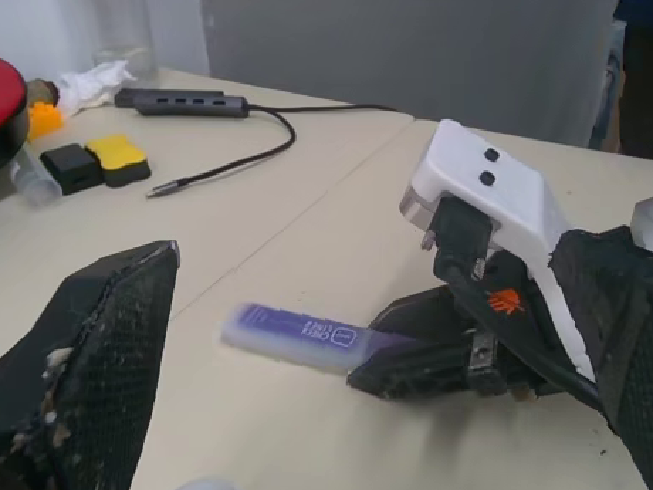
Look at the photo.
Estimate the camera's range to the spot at x=393, y=308.
A. 29.9cm
B. 127.4cm
C. 61.7cm
D. 14.5cm
A.
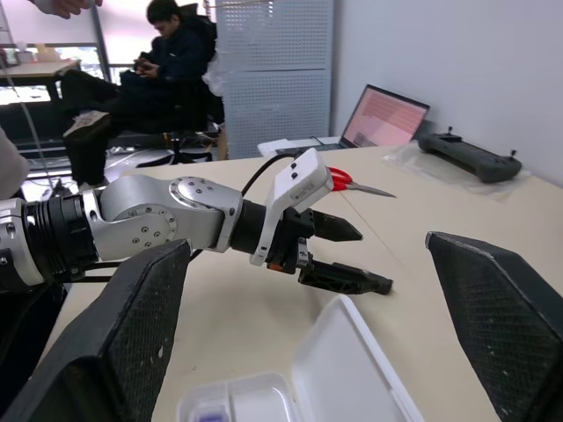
Estimate the camera's range to the spot at x=258, y=297.
A. 25.6cm
B. 37.2cm
C. 54.1cm
B.
